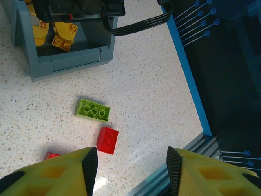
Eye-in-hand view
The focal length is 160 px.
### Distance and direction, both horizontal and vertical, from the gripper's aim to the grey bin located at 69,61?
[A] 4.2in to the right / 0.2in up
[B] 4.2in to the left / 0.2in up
B

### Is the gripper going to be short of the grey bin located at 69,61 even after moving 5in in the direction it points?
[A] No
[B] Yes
B

